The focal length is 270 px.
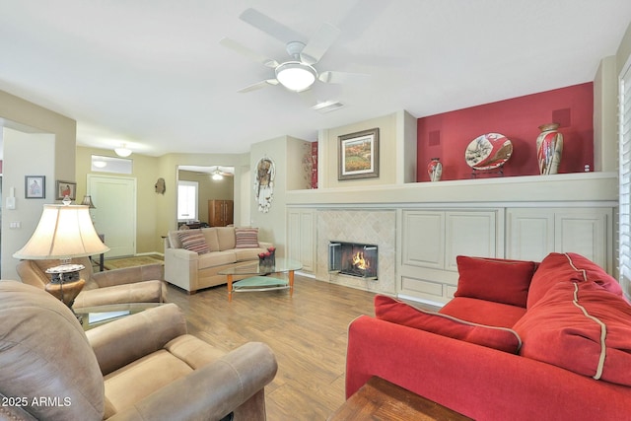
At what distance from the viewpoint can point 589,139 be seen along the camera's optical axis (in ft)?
9.80

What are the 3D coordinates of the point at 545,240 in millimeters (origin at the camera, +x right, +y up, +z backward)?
(2404, -309, -2838)

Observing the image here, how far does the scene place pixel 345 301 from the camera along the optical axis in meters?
3.62

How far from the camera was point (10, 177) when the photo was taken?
3861mm

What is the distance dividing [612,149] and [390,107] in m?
2.29

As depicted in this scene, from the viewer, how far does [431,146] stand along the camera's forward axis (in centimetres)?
410

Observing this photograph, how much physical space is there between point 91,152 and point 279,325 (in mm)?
6223

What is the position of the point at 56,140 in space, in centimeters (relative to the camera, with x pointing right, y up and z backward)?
(-387, 105, -406)

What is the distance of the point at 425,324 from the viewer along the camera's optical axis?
3.43 ft

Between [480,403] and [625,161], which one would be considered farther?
[625,161]

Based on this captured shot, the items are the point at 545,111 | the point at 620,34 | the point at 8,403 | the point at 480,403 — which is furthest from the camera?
the point at 545,111

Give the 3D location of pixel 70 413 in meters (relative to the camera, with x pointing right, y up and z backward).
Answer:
(-0.64, -0.53, -0.71)

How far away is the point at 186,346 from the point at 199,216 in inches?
342

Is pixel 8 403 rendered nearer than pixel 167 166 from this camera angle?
Yes

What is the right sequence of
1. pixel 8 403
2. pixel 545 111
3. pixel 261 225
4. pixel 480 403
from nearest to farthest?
1. pixel 8 403
2. pixel 480 403
3. pixel 545 111
4. pixel 261 225

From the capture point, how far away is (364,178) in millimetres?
4391

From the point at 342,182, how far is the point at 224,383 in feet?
12.8

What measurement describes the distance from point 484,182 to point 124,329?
11.7 feet

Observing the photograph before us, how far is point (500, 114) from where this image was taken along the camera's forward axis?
350 centimetres

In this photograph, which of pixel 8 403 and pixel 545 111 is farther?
pixel 545 111

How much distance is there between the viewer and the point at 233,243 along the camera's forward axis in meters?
5.04

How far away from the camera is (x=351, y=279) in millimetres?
4277

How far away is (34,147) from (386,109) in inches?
206
